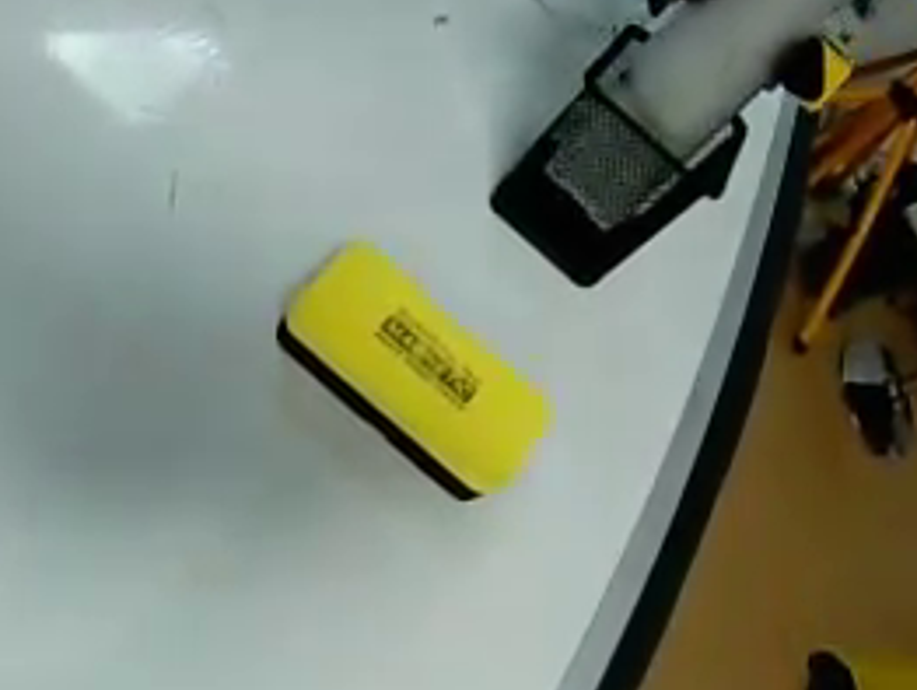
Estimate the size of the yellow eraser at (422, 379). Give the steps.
True span ≈ 11.1 cm
Opposite edges: (309, 280), (519, 465)
Apparent span = √((519 - 309)² + (465 - 280)²) = 280 px
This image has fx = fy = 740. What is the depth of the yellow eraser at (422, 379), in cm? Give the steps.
Distance from the camera = focal length · true span / apparent span = 740 · 11.1 / 280 = 29.3 cm
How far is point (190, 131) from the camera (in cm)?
32.3
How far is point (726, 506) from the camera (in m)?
1.411
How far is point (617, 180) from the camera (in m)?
0.321
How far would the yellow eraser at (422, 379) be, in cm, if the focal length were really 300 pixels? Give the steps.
Distance from the camera = focal length · true span / apparent span = 300 · 11.1 / 280 = 11.9 cm
